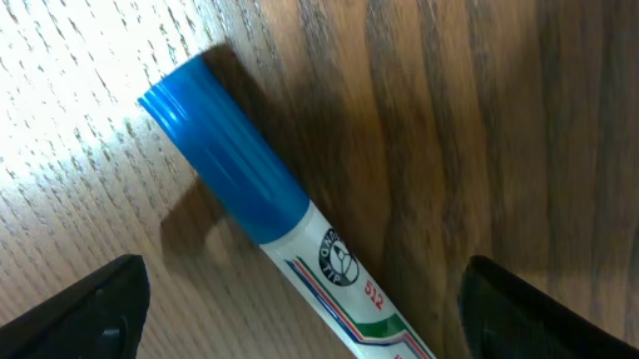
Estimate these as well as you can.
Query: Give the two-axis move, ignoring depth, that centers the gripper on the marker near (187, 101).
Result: left by 2.0 centimetres, up by 4.4 centimetres
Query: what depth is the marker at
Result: 7.6 centimetres
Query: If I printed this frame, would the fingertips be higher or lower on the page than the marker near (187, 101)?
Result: lower
